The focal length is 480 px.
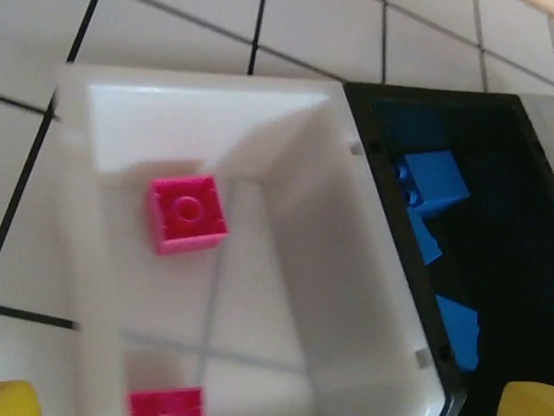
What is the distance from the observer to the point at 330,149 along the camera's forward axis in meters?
0.22

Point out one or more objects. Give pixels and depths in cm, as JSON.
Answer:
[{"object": "black tray", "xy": [537, 227], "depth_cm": 26.0}, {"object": "white tray", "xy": [201, 93], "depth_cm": 20.9}]

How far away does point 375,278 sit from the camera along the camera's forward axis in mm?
197

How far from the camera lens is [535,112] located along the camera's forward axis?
11.28 inches

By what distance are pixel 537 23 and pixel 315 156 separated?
0.39 m

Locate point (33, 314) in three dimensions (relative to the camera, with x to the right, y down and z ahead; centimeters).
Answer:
(-10.5, 4.6, 20.1)

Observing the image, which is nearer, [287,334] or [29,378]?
[29,378]

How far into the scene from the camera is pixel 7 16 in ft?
0.83

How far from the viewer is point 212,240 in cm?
23.7

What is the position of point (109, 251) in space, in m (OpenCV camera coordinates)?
(-0.080, 0.021, 0.225)

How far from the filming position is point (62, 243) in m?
0.22

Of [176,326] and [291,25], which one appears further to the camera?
[291,25]

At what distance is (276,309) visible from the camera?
0.25 metres

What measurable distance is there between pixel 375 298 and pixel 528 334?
0.12 meters

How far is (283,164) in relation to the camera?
25.3cm

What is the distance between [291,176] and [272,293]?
2.43 inches

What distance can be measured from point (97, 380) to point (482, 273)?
0.23 m

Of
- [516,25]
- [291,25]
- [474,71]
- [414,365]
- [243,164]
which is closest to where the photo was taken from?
[414,365]
